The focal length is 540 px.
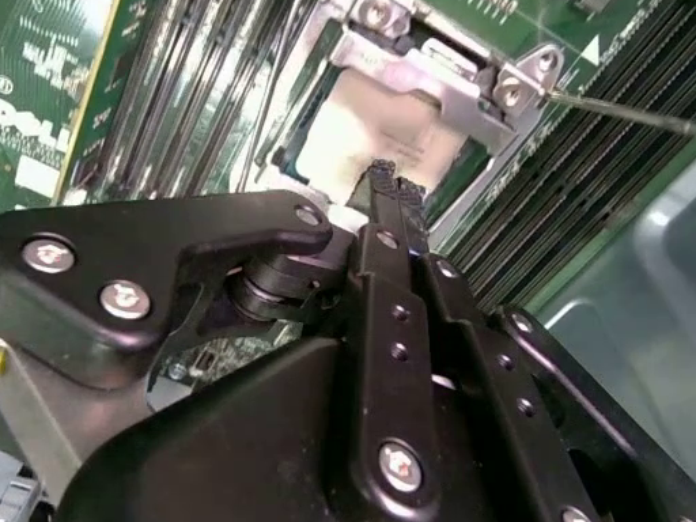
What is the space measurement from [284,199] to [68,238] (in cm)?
5.1

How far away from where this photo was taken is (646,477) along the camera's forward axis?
0.287 ft

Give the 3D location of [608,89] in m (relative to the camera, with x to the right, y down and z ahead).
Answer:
(0.076, -0.051, 0.157)

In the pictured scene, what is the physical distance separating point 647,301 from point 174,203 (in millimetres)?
149

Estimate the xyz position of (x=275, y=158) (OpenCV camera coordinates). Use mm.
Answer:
(-23, -32, 169)

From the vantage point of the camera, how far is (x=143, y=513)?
0.052 m

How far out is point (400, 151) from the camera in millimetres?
165

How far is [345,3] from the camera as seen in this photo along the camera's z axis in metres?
0.145

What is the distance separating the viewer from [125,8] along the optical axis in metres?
0.123

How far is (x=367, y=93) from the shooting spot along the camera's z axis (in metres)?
0.153

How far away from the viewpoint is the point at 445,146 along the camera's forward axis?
163mm

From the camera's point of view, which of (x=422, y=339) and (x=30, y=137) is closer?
(x=422, y=339)

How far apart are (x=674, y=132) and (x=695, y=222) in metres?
0.029

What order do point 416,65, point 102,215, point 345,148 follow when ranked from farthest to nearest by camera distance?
1. point 345,148
2. point 416,65
3. point 102,215

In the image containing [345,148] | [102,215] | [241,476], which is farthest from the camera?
[345,148]

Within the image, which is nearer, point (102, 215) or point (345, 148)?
point (102, 215)

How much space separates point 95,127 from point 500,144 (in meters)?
0.116

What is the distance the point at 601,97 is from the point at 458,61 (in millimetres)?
48

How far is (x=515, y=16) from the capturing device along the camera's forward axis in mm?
148

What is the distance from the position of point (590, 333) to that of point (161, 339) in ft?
0.524

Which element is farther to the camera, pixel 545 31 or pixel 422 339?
pixel 545 31

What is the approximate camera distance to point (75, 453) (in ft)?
0.204

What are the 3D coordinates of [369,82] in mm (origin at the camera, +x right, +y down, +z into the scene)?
(6, -51, 151)
